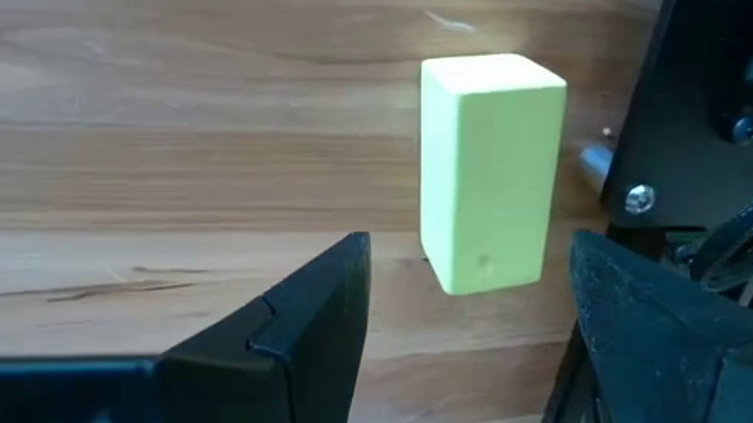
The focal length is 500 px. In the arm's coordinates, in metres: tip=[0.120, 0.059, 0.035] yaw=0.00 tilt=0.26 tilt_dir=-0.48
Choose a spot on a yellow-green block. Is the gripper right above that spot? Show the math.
Yellow-green block: pixel (491, 94)
Going straight down, the gripper lands at: (445, 192)
Error right in the picture ≈ 0.010 m
Error up in the picture ≈ 0.026 m
Picture right, in the arm's axes = (cos(yaw), sin(yaw)) = (cos(0.00), sin(0.00)) = (1.000, 0.000)
Picture up, in the arm's axes = (-sin(yaw), cos(yaw)) = (0.000, 1.000)
Move = error right * picture right + error up * picture up = 0.010 * (1.000, 0.000) + 0.026 * (0.000, 1.000) = (0.010, 0.026) m
New position = tip + move = (0.120, 0.059) + (0.010, 0.026) = (0.130, 0.085) m
Distance to move = sqrt(0.010^2 + 0.026^2) = 0.028 m
Lined up (within 0.02 m)? 0.028 >= 0.02, so no
